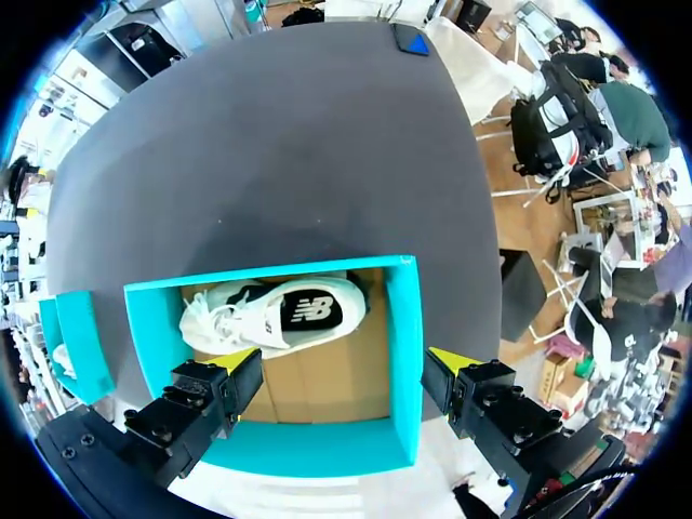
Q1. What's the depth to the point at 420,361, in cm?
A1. 21.4 centimeters

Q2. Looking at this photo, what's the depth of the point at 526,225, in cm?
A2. 116.3 centimeters

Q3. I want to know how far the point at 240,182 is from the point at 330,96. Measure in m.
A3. 0.233 meters

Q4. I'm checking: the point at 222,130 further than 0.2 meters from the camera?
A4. Yes

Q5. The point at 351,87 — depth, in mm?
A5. 349 millimeters

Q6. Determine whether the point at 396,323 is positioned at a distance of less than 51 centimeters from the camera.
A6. Yes

